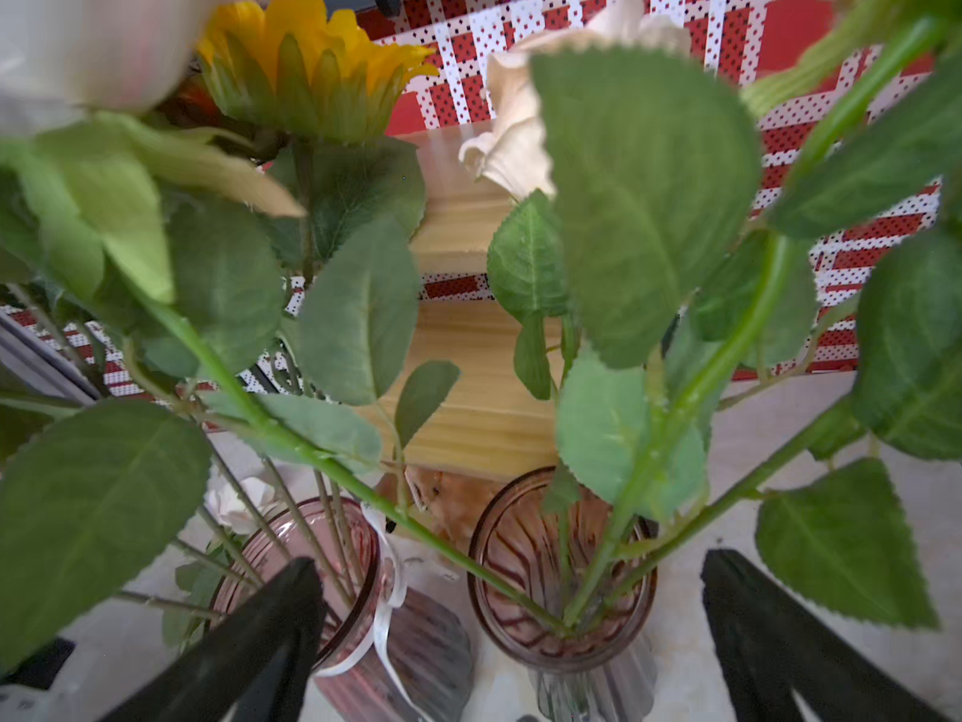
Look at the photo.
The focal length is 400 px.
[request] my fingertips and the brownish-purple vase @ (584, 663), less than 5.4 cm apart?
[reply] no
